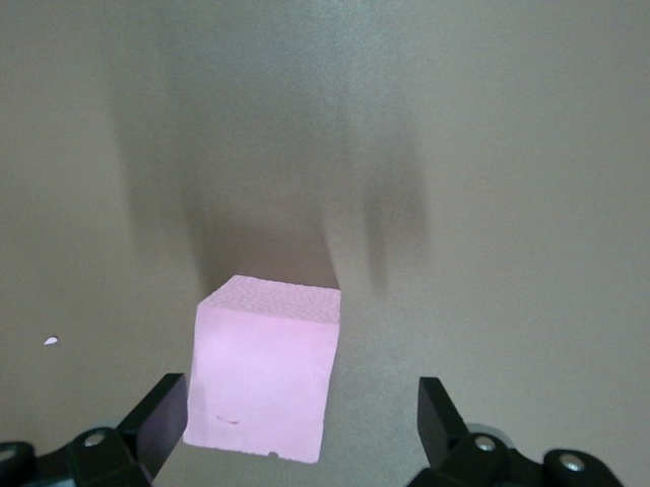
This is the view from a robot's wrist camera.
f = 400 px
[request] How much lateral travel brings the tool tip in line with the pale pink foam cube at (266, 380) in millimetres? No need to be exact. Return JSON. Use signs: + is right.
[reply] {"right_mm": -15}
